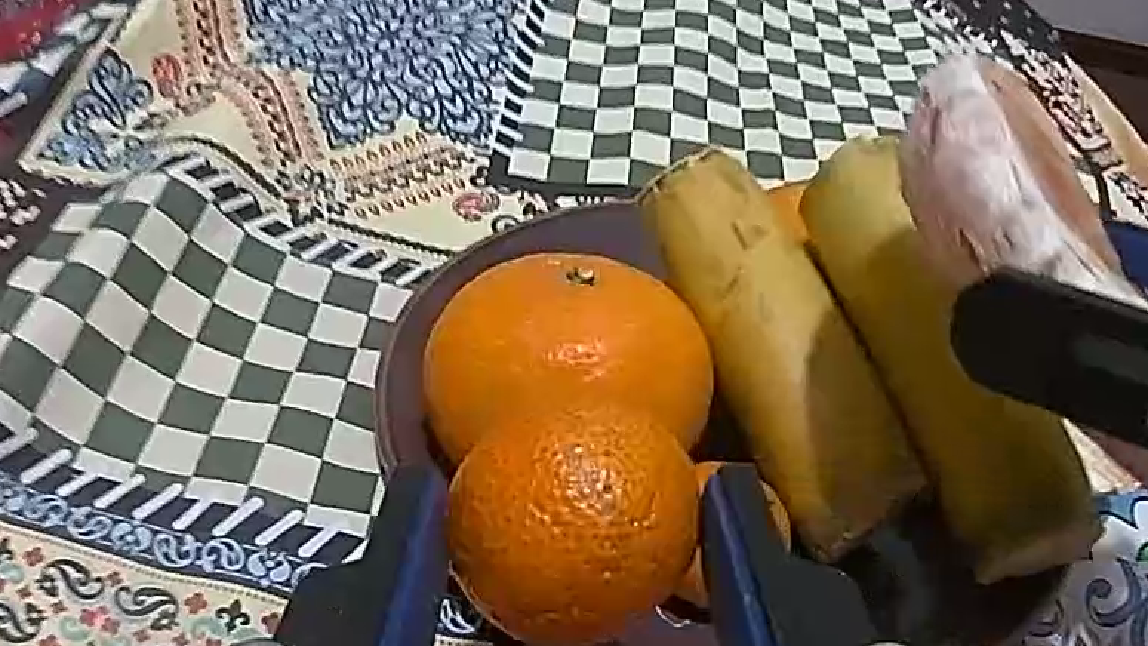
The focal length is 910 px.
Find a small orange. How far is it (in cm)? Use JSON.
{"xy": [574, 513], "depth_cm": 11.2}
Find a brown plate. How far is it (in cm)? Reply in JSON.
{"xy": [911, 574], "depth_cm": 20.1}
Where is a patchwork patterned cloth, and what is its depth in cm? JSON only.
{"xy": [14, 406], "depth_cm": 18.5}
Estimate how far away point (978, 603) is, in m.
0.187
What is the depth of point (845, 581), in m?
0.092
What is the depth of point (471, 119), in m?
0.342
